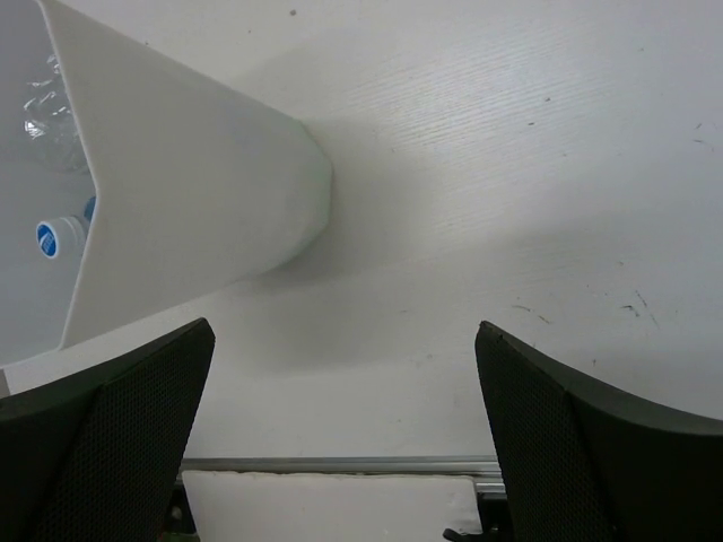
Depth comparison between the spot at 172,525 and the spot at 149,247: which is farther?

The spot at 172,525

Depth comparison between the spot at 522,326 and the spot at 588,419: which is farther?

The spot at 522,326

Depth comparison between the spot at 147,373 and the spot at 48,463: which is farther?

The spot at 147,373

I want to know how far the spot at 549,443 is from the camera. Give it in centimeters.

9.0 cm

